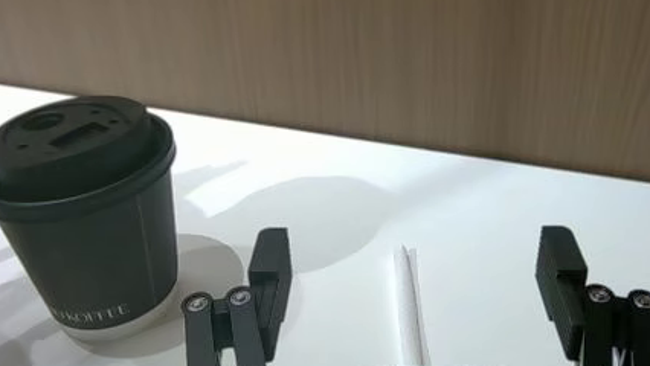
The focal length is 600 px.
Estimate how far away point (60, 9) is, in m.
0.52
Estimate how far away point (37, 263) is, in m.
0.27
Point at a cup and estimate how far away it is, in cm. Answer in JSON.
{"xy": [70, 177], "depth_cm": 25.2}
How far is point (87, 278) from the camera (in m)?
0.27
